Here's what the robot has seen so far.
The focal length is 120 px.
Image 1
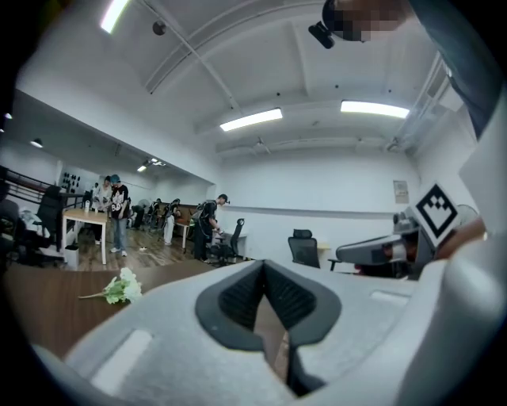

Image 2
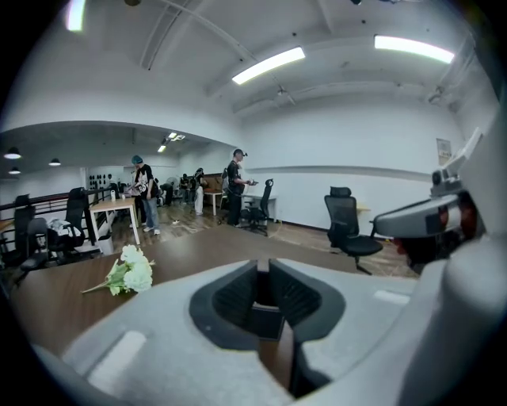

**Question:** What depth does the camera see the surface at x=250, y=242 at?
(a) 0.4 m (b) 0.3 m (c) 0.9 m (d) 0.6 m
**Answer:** (d)

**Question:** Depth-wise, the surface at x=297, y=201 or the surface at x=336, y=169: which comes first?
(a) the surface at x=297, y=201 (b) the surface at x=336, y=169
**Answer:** (b)

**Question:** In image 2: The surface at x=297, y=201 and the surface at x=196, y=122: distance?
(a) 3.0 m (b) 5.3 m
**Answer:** (a)

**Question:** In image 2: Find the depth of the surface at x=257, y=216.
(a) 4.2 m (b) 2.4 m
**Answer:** (b)

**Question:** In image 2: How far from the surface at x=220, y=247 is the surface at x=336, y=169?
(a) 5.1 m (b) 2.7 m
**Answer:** (b)

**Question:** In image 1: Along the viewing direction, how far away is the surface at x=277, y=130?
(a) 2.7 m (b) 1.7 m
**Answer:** (a)

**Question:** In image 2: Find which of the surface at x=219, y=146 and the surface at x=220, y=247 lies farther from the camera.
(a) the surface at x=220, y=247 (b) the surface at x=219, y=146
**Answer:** (b)

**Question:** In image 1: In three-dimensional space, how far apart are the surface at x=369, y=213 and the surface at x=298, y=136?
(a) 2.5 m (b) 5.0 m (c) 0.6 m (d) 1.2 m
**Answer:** (a)

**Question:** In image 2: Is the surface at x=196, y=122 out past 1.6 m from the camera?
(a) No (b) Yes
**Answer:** (b)

